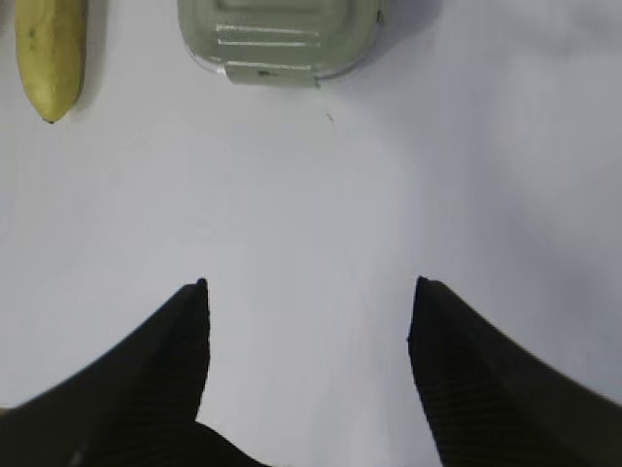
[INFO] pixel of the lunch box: <277, 34>
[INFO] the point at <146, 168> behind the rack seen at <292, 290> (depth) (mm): Rack not found.
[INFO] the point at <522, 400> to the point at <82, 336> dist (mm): 301
